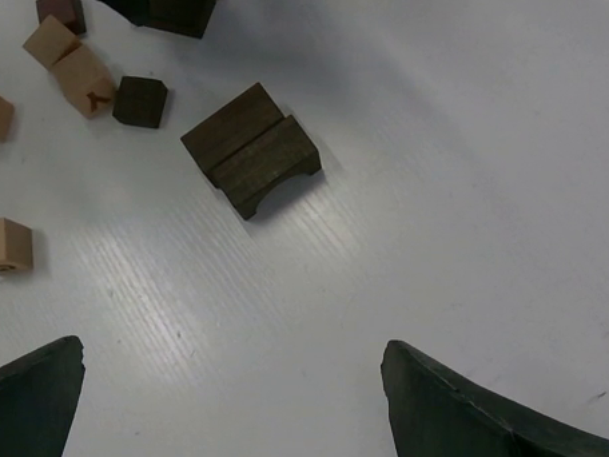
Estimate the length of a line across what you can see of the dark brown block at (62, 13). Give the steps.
True span ≈ 3.2 cm
Edges: (39, 18), (83, 10)
Span in pixels = √((83 - 39)² + (18 - 10)²) = 45 px
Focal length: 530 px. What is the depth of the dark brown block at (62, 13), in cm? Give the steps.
Distance = focal length × true span / span in pixels = 530 × 3.2 / 45 = 37.7 cm
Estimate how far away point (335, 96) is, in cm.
33.6
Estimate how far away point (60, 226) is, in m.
0.36
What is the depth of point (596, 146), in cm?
29.8
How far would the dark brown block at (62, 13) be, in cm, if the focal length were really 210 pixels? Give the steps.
Distance = focal length × true span / span in pixels = 210 × 3.2 / 45 = 14.9 cm
